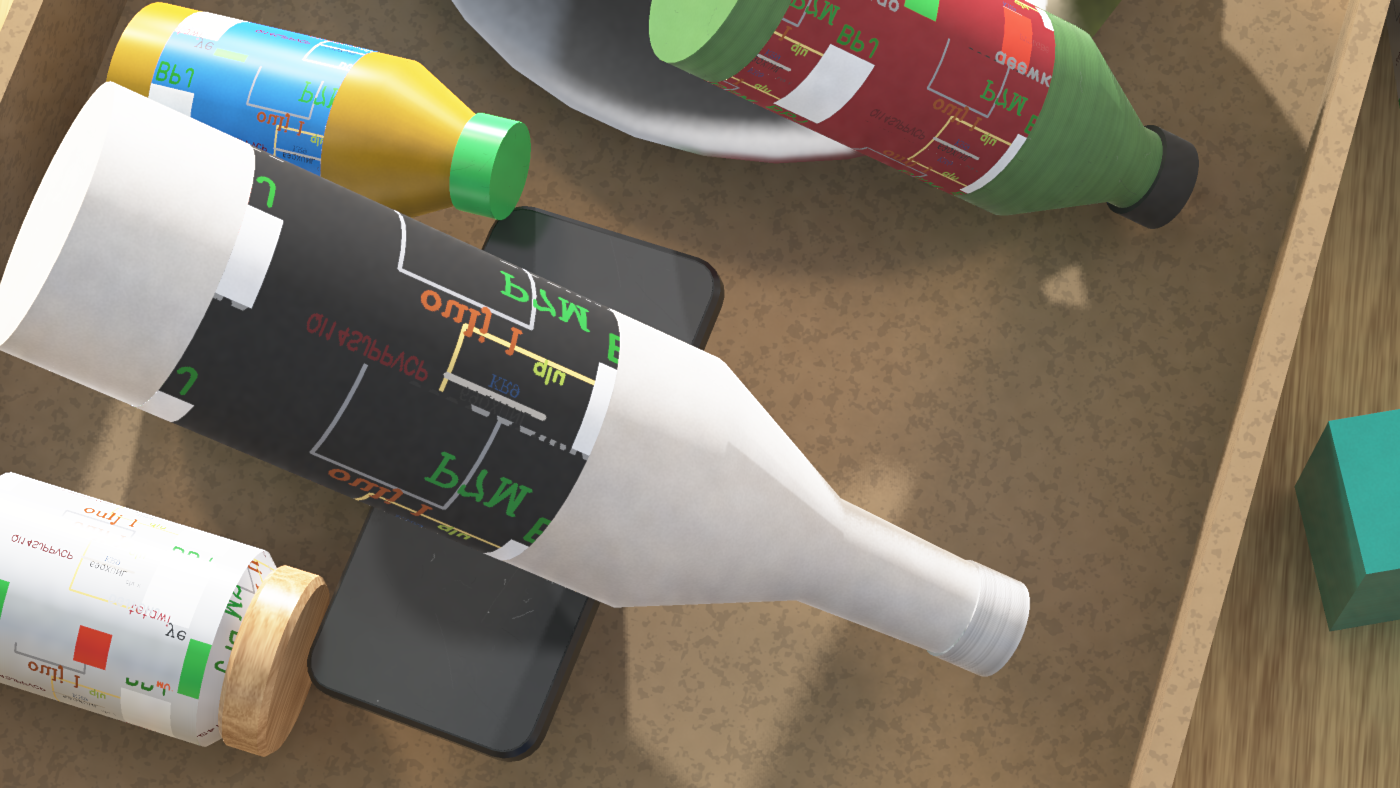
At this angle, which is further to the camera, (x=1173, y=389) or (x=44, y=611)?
(x=1173, y=389)

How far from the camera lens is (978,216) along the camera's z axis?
1.063 metres

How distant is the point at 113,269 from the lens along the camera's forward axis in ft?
2.748

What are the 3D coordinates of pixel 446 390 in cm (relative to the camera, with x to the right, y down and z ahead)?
(-6.6, -0.1, 86.9)

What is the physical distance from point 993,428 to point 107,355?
309 millimetres

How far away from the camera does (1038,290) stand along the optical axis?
105.5 cm

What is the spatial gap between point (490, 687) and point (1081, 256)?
0.803 ft

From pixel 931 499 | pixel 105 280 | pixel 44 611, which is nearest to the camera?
pixel 105 280

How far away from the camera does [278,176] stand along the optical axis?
0.867m

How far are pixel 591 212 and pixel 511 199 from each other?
6.9 cm

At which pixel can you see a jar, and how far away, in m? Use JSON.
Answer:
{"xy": [152, 619], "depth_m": 0.962}

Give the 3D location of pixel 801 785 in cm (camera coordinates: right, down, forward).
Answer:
(3.1, 11.8, 100.4)

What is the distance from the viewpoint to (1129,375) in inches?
41.14

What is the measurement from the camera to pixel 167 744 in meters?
1.011

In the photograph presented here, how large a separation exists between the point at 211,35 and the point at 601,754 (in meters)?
0.248

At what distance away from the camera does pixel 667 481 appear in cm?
89.2

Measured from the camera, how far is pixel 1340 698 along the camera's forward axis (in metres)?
1.013

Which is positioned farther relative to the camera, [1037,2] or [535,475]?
[1037,2]
